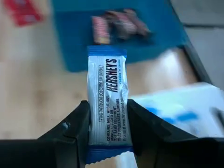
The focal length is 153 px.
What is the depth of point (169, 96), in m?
0.25
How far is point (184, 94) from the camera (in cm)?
26.2
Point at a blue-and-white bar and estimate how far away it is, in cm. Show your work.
Position in the image: (106, 105)
Opposite edges: (89, 104), (126, 104)
Size in the image = 126 - 89 = 37 px
True size ≈ 2.4 cm
Depth = focal length * true size / size in the image = 153 * 2.4 / 37 = 9.9 cm
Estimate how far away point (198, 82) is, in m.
0.35
